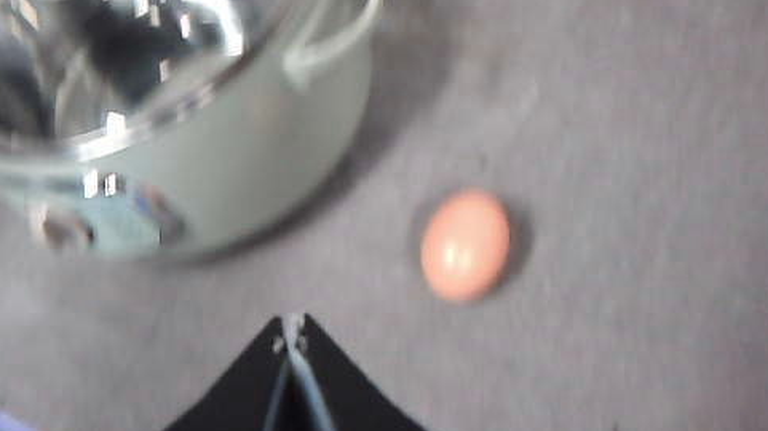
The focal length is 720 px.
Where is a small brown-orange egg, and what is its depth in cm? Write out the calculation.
Pixel: (465, 245)
Edge pixels: (464, 190), (464, 300)
Apparent size = 300 − 190 = 110 px
True size ≈ 6.0 cm
Depth = focal length × true size / apparent size = 720 × 6.0 / 110 = 39.3 cm
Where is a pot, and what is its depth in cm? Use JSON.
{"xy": [149, 47], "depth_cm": 52.9}
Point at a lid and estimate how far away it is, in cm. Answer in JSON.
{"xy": [93, 34], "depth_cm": 51.6}
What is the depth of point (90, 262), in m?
0.489
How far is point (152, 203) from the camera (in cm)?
37.6
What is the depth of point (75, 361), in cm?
45.1
